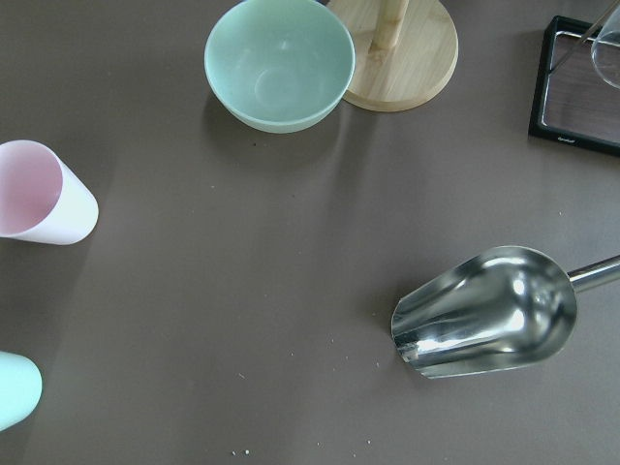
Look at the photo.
depth of the spot at (549, 416) approximately 15.2 inches
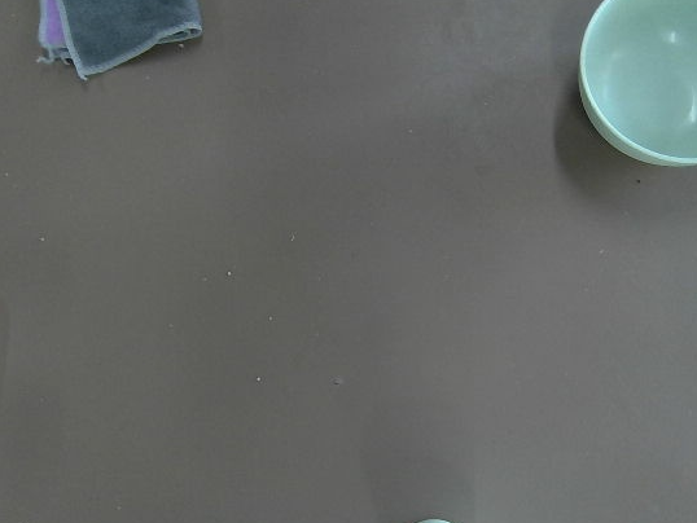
depth of the spot at (365, 119) approximately 18.0 inches
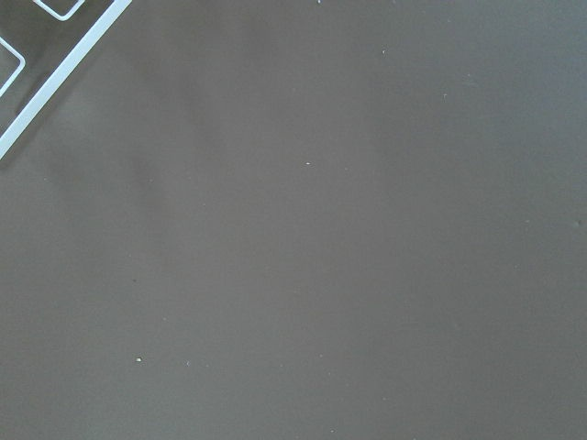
depth of the spot at (122, 344) approximately 13.0 inches
